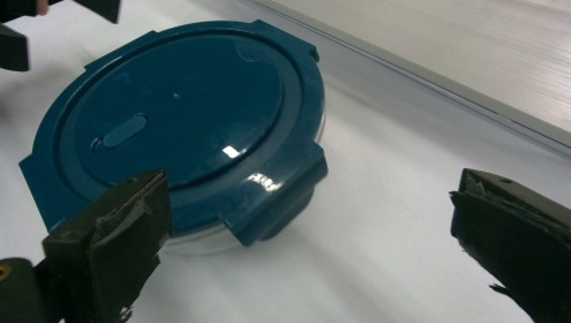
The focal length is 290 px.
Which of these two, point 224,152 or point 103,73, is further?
point 103,73

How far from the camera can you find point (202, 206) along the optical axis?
112 mm

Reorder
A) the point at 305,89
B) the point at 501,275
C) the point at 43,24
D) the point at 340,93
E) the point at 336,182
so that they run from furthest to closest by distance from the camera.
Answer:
the point at 43,24 → the point at 340,93 → the point at 336,182 → the point at 305,89 → the point at 501,275

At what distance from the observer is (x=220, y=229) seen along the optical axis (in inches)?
4.35

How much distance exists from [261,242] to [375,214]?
7.0cm

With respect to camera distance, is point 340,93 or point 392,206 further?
point 340,93

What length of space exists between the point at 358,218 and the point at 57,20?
0.432 m

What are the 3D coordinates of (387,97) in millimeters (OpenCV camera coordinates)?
(81, -50, 230)

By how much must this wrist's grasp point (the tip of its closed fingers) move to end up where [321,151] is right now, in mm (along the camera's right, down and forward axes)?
(6, -11, 7)

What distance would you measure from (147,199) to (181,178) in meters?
0.046

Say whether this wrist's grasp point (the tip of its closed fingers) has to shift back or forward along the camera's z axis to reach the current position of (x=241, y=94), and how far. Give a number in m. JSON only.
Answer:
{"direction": "forward", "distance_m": 0.030}

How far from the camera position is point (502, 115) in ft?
0.650

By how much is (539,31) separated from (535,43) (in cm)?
1.8

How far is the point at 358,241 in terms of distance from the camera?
0.550 ft

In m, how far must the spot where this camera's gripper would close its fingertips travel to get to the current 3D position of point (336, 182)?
0.083

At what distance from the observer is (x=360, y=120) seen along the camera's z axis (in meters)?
0.220

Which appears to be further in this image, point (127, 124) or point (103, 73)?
point (103, 73)

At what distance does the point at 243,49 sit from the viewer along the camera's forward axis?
0.537 ft

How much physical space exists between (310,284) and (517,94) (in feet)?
0.614

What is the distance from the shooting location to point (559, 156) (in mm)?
184

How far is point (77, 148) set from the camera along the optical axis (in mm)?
137

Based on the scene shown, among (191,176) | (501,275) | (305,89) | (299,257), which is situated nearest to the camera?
(501,275)

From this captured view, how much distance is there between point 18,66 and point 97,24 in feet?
0.775

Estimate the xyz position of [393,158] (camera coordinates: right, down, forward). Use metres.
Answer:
(0.073, -0.002, 0.197)

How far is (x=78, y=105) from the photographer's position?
15.5 centimetres

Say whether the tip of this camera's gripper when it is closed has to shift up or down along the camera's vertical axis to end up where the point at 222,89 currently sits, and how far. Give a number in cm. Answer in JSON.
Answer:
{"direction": "up", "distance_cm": 4.3}

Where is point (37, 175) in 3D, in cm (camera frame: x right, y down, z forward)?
(-11.2, 0.7, 13.1)
